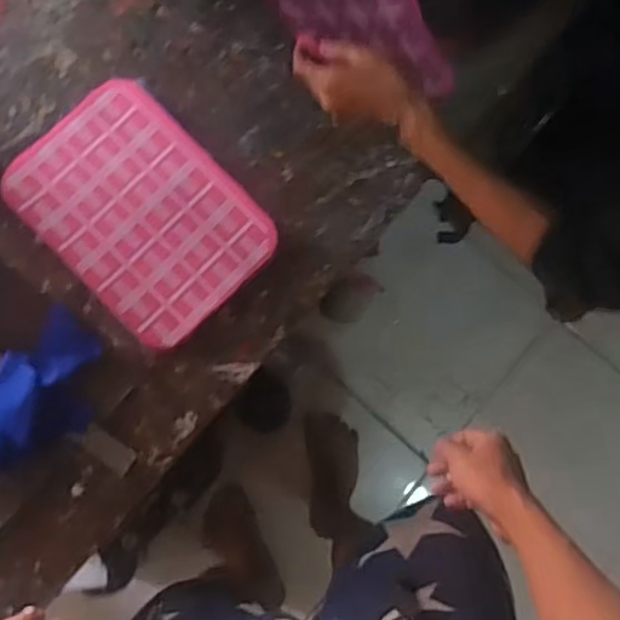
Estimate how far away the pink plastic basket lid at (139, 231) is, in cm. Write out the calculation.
Edge pixels: (55, 123), (225, 302)
Physical size ≈ 27.8 cm
Size in the image = √((225 − 55)² + (302 − 123)²) = 247 px
Focal length ≈ 680 px
Distance from the camera = focal length × physical size / size in the image = 680 × 27.8 / 247 = 76.5 cm
